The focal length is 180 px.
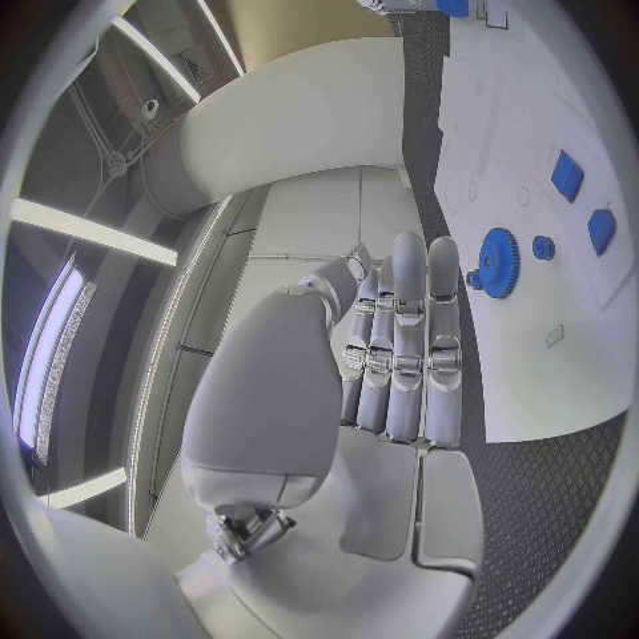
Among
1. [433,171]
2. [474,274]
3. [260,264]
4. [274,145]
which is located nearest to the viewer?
[474,274]

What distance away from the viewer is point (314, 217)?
4.692ft

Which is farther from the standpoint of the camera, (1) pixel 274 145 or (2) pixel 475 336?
(1) pixel 274 145

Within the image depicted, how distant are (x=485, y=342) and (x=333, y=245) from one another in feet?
4.174

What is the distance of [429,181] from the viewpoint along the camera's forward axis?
31.9cm

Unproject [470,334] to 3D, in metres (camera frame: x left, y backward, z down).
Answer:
(-0.214, -0.209, 0.015)

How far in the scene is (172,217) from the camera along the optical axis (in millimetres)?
1744

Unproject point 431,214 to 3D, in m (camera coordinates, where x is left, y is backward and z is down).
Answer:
(-0.246, -0.334, -0.191)

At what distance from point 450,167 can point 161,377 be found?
7.666 ft

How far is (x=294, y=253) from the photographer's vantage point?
4.574 feet

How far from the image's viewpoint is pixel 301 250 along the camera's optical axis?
138.8 centimetres

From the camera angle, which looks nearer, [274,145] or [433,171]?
[433,171]

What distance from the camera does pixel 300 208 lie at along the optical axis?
145.4cm

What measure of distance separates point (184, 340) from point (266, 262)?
1.368m

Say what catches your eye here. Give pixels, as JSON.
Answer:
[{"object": "blue gear", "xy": [499, 254]}]

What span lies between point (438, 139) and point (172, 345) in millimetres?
2390

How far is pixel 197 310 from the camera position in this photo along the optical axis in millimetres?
1972

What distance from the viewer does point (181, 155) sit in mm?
1023
